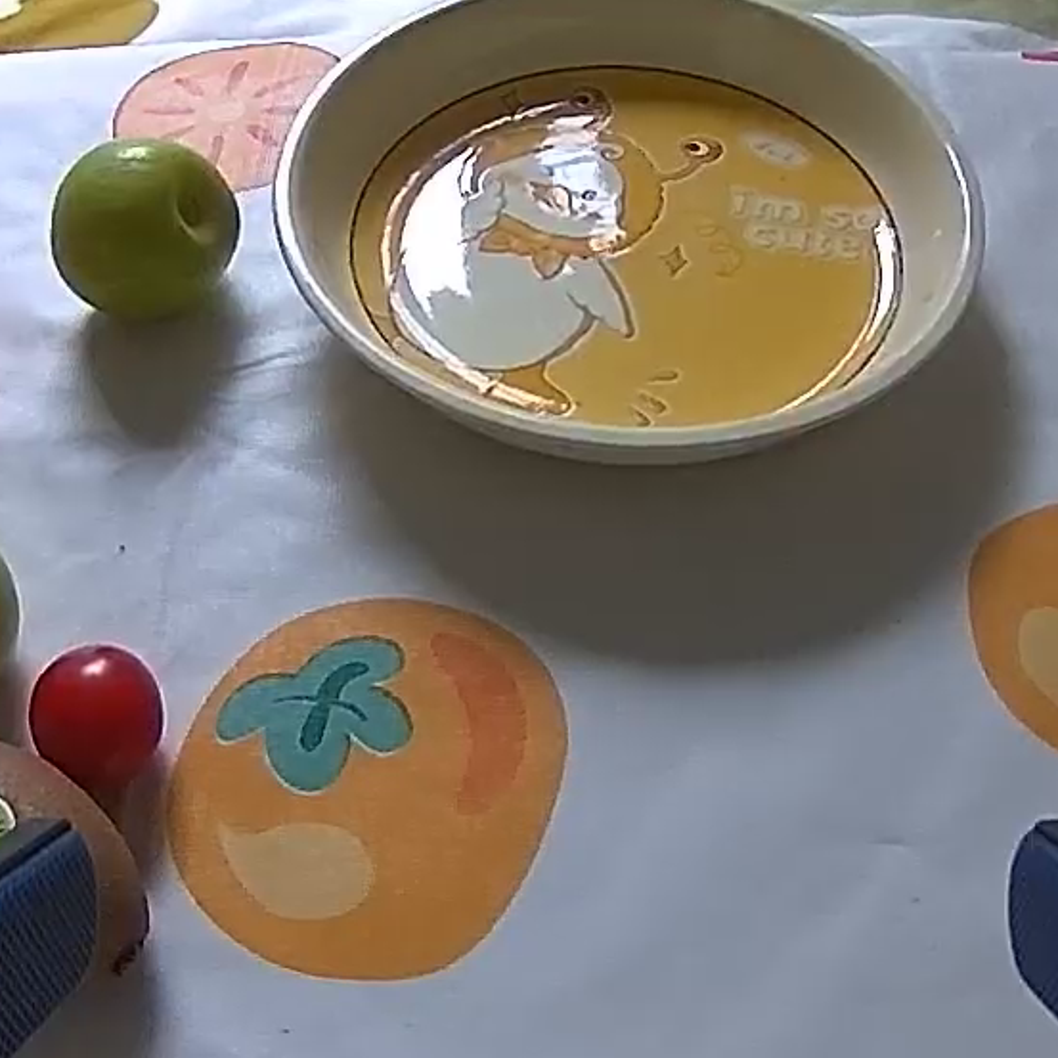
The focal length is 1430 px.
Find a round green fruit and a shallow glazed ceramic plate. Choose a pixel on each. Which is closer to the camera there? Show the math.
Round green fruit: at (144, 220), depth ≈ 37.7 cm
Shallow glazed ceramic plate: at (592, 213), depth ≈ 42.6 cm
Depths: 37.7 < 42.6
Closer to the camera: round green fruit
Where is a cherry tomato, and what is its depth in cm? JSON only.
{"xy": [92, 712], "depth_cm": 30.7}
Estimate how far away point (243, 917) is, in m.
0.303
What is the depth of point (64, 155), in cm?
45.3
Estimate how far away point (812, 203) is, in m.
0.429
